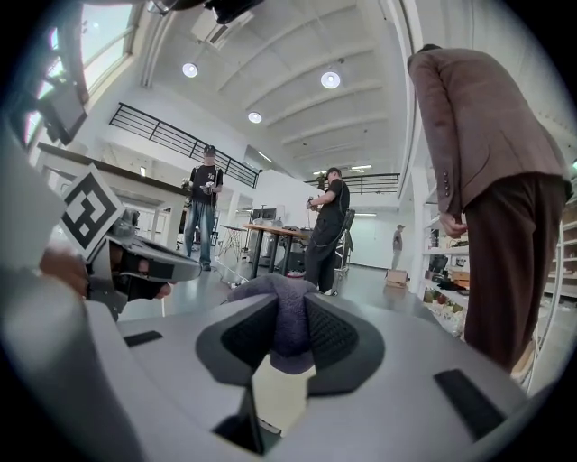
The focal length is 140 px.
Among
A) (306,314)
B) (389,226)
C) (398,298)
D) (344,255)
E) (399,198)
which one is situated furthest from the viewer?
(389,226)

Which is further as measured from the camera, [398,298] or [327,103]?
[327,103]

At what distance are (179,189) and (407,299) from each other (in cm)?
275.0

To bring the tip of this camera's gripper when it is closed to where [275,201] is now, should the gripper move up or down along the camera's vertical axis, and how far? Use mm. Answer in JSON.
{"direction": "up", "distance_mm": 986}

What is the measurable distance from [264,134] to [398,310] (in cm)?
769.5

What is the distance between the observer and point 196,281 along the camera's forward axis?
129.5cm

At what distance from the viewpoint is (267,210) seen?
464.9 centimetres

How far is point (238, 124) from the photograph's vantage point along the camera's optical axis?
4.906 m

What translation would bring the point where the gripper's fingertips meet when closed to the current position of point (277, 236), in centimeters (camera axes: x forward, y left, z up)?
(205.8, 19.7, -11.0)

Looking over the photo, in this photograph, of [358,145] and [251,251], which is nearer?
[251,251]

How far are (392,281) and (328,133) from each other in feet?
20.225

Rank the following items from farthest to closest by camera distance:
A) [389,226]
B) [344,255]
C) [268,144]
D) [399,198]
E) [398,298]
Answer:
[268,144] → [389,226] → [399,198] → [344,255] → [398,298]

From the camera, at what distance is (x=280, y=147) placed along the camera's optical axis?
678.0cm

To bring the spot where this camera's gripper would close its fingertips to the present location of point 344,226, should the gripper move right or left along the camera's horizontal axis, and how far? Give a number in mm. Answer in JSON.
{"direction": "right", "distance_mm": 644}

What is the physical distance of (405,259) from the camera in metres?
4.089

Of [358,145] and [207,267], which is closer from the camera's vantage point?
[207,267]

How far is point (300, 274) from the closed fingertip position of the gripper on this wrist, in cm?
247.1

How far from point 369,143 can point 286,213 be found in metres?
5.062

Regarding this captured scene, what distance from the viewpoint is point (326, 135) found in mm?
5463

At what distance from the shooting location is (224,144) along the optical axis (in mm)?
4838

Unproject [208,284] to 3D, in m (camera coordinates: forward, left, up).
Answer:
(1.301, 0.897, -0.641)

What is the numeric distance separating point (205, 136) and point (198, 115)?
907 mm

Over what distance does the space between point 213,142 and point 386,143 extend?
7.358m

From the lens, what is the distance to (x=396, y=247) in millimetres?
3701

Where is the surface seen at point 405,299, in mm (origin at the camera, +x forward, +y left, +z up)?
(1488, -1689, -1062)

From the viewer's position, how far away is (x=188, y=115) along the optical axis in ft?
11.326

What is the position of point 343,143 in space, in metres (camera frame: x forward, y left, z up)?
(5.660, -2.539, 3.959)
